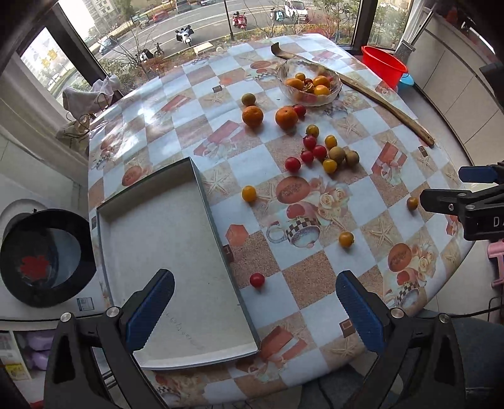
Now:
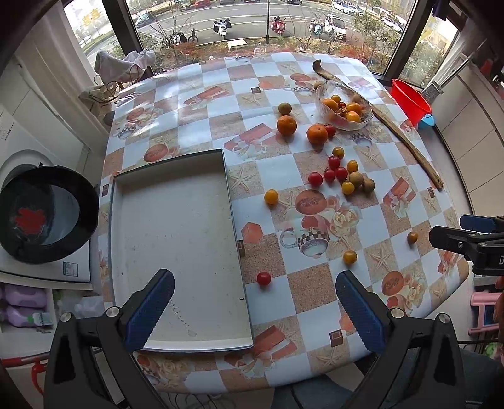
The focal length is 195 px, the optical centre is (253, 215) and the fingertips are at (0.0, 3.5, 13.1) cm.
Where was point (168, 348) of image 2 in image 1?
[181, 364]
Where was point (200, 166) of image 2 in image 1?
[173, 179]
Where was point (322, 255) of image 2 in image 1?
[316, 243]
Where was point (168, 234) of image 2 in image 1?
[155, 253]
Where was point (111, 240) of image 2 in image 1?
[106, 269]
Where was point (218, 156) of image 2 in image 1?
[187, 165]
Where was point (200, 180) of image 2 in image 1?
[175, 192]
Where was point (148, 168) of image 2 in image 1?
[126, 192]
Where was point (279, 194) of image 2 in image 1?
[257, 189]
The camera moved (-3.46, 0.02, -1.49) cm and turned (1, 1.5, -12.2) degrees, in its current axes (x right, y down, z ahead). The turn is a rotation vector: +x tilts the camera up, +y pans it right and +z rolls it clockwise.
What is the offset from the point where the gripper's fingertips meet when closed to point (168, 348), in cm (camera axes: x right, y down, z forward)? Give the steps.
Same point in image 1: (181, 364)
Lens distortion: too large to triangulate
Estimated depth ≈ 20.7 cm
Right of the camera ≈ -12.0 cm
Down from the camera ≈ 18.8 cm
Offset = (right, down, depth) − fingertips = (-12.0, 18.8, 20.7) − (0.0, 3.5, 13.1) = (-12.0, 15.3, 7.6) cm
Between the fingers? no
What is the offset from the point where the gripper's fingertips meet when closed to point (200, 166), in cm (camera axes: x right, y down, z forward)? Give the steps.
Same point in image 1: (173, 179)
Lens distortion: too large to triangulate
Estimated depth ≈ 31.0 cm
Right of the camera ≈ -9.0 cm
Down from the camera ≈ -8.2 cm
Offset = (right, down, depth) − fingertips = (-9.0, -8.2, 31.0) − (0.0, 3.5, 13.1) = (-9.0, -11.7, 17.9) cm
Between the fingers? no
